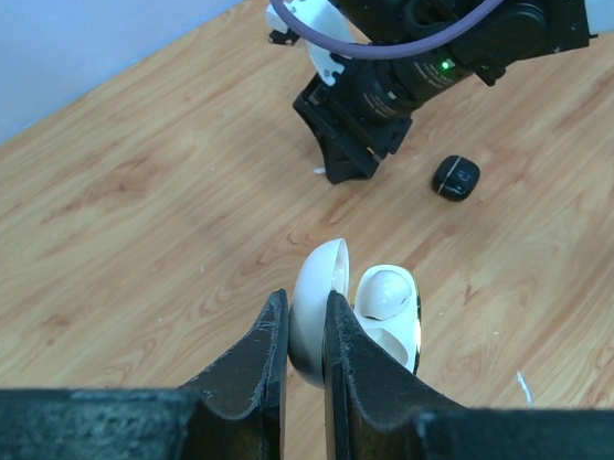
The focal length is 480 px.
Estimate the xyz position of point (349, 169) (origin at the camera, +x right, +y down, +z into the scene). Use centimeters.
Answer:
(4.3, -6.1, 48.5)

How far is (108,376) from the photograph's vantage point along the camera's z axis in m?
0.431

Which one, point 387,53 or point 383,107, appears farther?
point 383,107

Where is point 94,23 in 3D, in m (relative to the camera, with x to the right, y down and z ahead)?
(-0.246, -0.239, 0.560)

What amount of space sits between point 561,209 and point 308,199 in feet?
0.909

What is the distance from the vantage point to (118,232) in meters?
0.505

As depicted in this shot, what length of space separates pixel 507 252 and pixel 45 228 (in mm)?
486

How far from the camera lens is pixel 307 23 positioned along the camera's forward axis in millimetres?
401

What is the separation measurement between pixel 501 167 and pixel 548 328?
7.55 inches

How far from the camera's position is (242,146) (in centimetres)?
56.2

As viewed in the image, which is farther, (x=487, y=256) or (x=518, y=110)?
(x=518, y=110)

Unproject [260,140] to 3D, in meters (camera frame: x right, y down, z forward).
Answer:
(-0.055, -0.105, 0.565)

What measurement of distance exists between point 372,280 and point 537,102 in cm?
53.9

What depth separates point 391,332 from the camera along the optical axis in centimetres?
15.1

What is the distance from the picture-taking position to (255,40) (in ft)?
2.136

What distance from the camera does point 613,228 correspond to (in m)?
0.504

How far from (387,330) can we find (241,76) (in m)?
0.530

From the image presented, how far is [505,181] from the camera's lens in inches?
21.09

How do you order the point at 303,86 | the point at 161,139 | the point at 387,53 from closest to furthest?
the point at 387,53 → the point at 161,139 → the point at 303,86

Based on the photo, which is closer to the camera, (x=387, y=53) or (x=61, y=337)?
(x=387, y=53)

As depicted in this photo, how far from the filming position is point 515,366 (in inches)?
17.02

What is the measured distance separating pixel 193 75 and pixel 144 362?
14.49 inches

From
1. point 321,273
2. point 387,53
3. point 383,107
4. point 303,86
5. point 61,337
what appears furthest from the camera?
point 303,86
